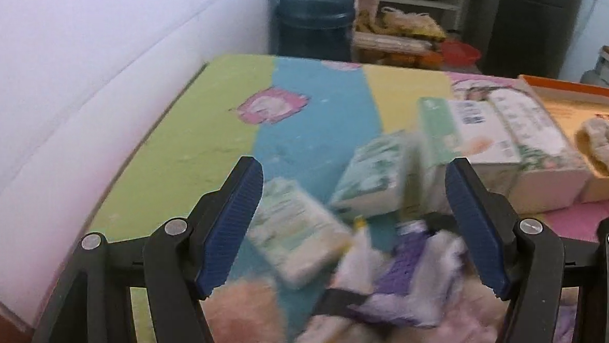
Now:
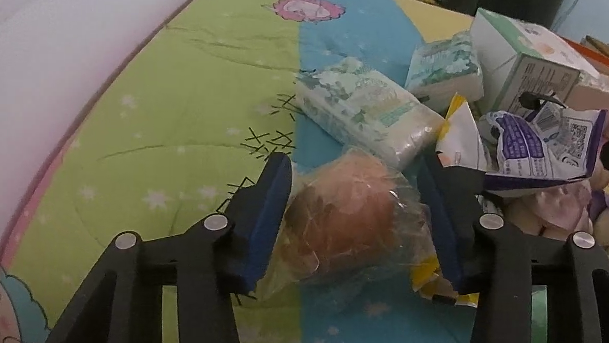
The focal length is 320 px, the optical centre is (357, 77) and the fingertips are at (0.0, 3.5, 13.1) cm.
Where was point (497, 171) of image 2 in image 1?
[364, 302]
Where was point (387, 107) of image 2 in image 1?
[293, 232]
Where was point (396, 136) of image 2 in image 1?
[295, 259]
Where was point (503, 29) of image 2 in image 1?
[434, 128]
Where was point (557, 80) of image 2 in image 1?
[492, 177]
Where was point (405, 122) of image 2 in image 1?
[307, 245]
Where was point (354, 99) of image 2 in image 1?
[268, 224]
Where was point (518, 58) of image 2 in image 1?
[433, 172]
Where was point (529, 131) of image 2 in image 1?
[414, 260]
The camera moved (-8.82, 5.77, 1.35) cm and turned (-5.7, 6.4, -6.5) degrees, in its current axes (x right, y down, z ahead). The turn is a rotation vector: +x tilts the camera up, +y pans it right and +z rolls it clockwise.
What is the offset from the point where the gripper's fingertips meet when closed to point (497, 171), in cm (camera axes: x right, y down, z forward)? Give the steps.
Same point in image 1: (364, 302)
Lens distortion: large, but it mostly cancels out here
Corrected for the turn = (364, 302) rotated by (5.7, -6.4, 6.5) degrees = (306, 256)
Disparity in x = 306 - 497 = -191 px
Pixels from centre = 306 - 357 = -51 px
Depth = (focal length × move right - pixels from centre × move ahead) / disparity = (320 × (-8.82) - (-51) × 1.35) / (-191) = (-2822.4 - (-68.85)) / (-191) = -2753.55 / (-191) = 14.4 cm
Right of the camera ≈ 7.0 cm
Down from the camera ≈ 4.7 cm
Offset = (right, down, depth) - fingertips = (7.0, 4.7, 14.4) - (0.0, 3.5, 13.1) = (7.0, 1.2, 1.3) cm
Between the fingers? no
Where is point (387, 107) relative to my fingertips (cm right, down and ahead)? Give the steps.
Same point in image 1: (293, 232)
Lens distortion: large, but it mostly cancels out here
Corrected for the turn = (293, 232) rotated by (5.7, -6.4, 6.5) degrees = (243, 189)
Disparity in x = 243 - 387 = -144 px
Pixels from centre = 243 - 357 = -114 px
Depth = (focal length × move right - pixels from centre × move ahead) / disparity = (320 × (-8.82) - (-114) × 1.35) / (-144) = (-2822.4 - (-153.9)) / (-144) = -2668.5 / (-144) = 18.5 cm
Right of the camera = (x - centre x) × depth / focal length = (387 - 357) × 18.5 / 320 = 1.7 cm
Down from the camera = (y - centre y) × depth / focal length = (107 - 77) × 18.5 / 320 = 1.7 cm
Offset = (right, down, depth) - fingertips = (1.7, 1.7, 18.5) - (0.0, 3.5, 13.1) = (1.7, -1.8, 5.4) cm
Between the fingers? no
